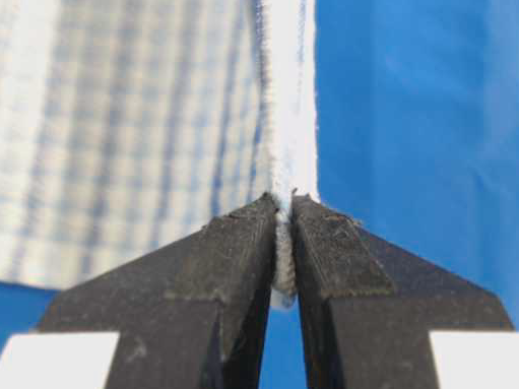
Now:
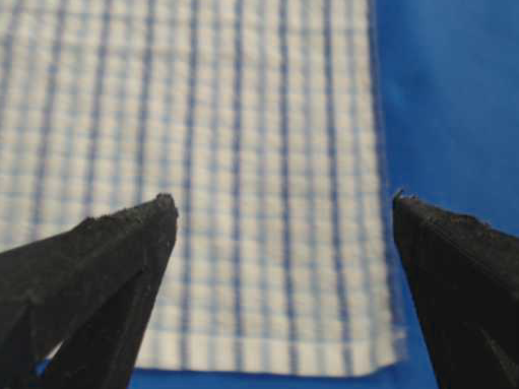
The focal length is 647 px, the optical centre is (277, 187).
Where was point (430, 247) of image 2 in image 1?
on the gripper
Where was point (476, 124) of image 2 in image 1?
out of view
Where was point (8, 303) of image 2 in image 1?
on the gripper
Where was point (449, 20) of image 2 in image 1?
out of view
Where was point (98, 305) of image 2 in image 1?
on the gripper
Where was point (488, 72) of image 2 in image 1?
out of view
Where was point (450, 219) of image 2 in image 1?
on the gripper
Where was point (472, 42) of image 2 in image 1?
out of view
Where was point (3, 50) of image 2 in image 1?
out of view
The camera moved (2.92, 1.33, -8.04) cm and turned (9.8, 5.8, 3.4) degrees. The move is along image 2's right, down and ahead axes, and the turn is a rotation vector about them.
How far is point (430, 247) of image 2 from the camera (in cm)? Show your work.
Same point in image 1: it moves with the camera, so can't triangulate
Depth by eye ≈ 13.4 cm
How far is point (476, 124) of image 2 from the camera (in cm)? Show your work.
Same point in image 1: out of view, so can't triangulate
Depth by eye ≈ 35.8 cm
